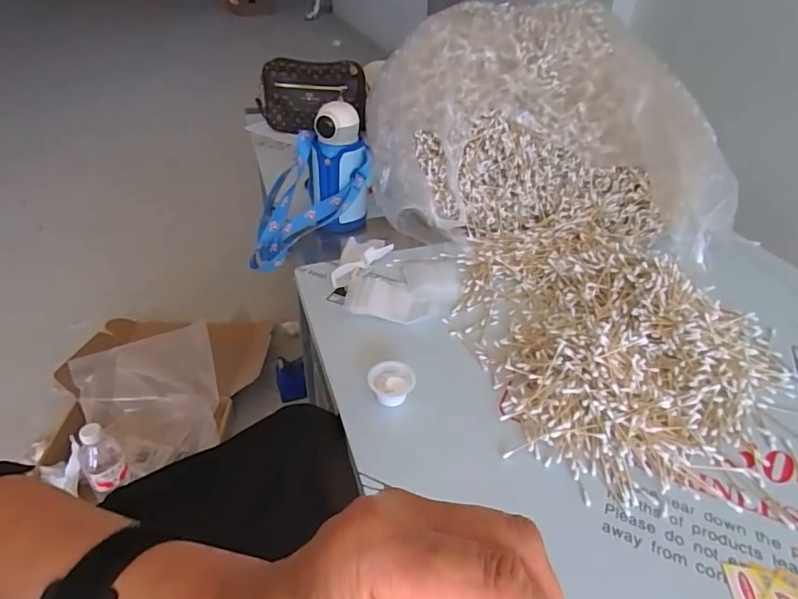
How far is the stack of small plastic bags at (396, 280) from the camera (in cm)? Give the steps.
Endpoints: (330, 279), (461, 285)
Real size ≈ 19.8 cm
Size in pixels = √((461 - 330)² + (285 - 279)²) = 131 px
Focal length ≈ 500 px
Distance from the camera = focal length × real size / size in pixels = 500 × 19.8 / 131 = 75.6 cm
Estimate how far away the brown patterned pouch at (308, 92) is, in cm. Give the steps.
Endpoints: (256, 99), (366, 99)
Real size ≈ 27.0 cm
Size in pixels = 366 - 256 = 110 px
Distance from the camera = focal length × real size / size in pixels = 500 × 27.0 / 110 = 122.7 cm
